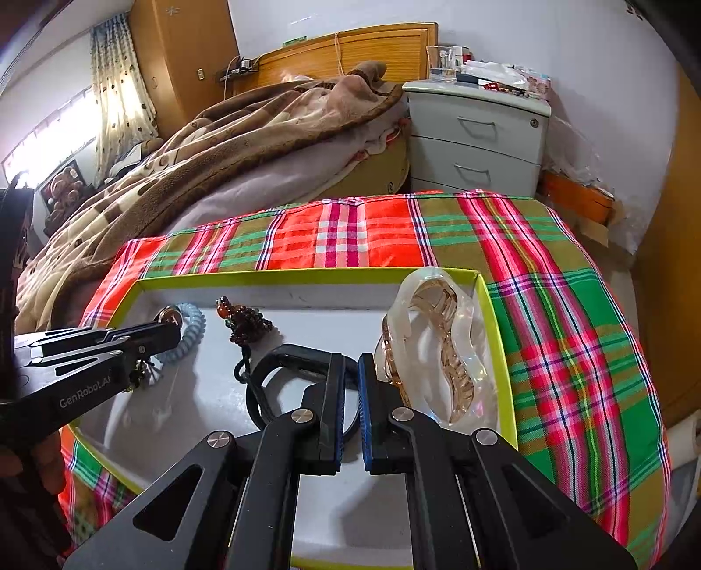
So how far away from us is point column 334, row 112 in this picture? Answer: roughly 60cm
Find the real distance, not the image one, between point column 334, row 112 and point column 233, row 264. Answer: roughly 60cm
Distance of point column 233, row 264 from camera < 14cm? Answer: no
